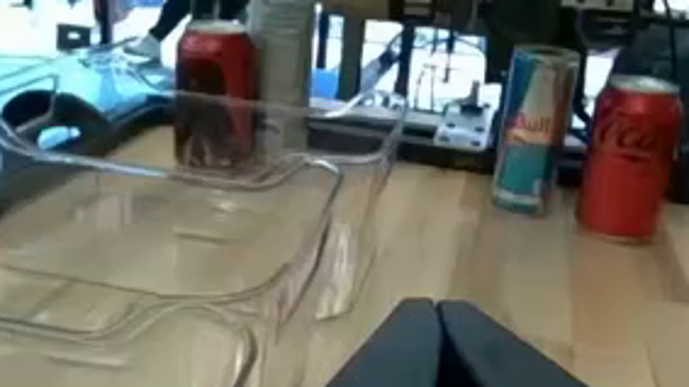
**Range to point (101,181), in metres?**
0.527

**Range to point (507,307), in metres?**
0.426

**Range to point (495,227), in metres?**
0.512

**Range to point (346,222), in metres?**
0.491

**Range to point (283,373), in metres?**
0.358

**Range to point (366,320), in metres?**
0.403

